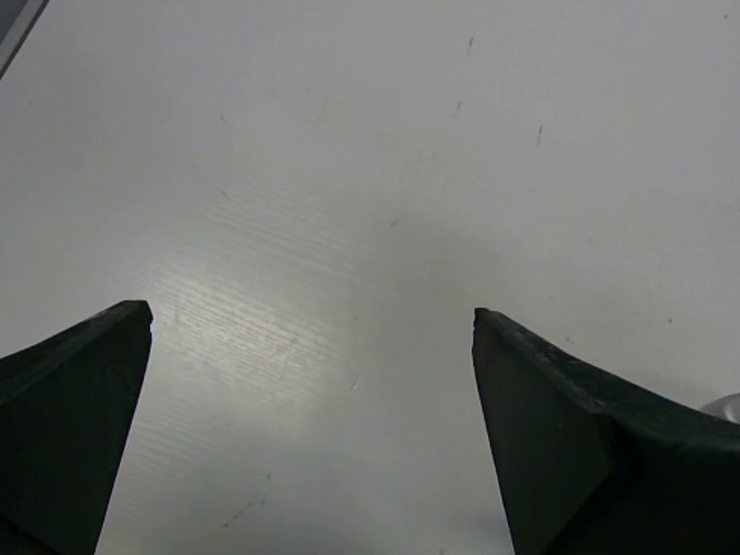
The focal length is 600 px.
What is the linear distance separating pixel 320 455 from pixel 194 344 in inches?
4.08

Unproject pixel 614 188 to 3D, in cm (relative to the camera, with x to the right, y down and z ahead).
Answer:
(17.8, -6.5, 44.2)

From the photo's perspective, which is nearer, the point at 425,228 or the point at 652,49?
the point at 425,228

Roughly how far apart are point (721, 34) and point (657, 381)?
0.957ft

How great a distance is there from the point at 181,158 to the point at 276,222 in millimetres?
78

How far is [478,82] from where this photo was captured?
1.451 ft

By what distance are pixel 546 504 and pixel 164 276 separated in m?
0.320

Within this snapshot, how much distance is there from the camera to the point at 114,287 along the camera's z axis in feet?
1.207

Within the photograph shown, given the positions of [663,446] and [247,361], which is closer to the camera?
[663,446]

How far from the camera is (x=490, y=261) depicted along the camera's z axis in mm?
414

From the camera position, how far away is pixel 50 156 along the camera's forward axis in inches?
14.88

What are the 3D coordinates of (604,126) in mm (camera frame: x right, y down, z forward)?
(175, -113, 452)

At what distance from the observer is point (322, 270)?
15.46 inches

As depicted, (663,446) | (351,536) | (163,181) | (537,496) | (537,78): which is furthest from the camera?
(537,78)

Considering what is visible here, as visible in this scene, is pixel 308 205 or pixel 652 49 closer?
pixel 308 205

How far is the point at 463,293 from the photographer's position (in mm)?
405

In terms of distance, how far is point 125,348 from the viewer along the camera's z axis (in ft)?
0.428

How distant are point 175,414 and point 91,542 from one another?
253 mm

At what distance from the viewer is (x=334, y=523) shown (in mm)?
362

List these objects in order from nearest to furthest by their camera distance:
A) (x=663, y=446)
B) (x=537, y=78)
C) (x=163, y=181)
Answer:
1. (x=663, y=446)
2. (x=163, y=181)
3. (x=537, y=78)

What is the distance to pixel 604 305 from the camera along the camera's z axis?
1.379ft

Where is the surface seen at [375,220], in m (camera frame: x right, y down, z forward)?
(0.003, -0.039, 0.406)

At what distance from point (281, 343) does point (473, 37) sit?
0.892 feet
